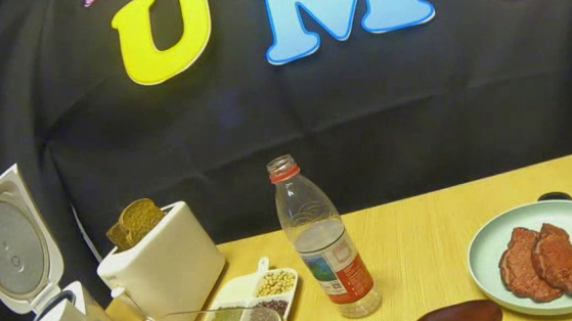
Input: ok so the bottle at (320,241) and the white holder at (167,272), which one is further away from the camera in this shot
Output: The white holder sits farther back.
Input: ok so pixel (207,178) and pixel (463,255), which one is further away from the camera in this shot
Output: Pixel (207,178) sits farther back.
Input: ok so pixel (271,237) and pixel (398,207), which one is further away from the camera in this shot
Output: Pixel (271,237) sits farther back.
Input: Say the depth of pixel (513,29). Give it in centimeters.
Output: It's 49.3 centimeters away.
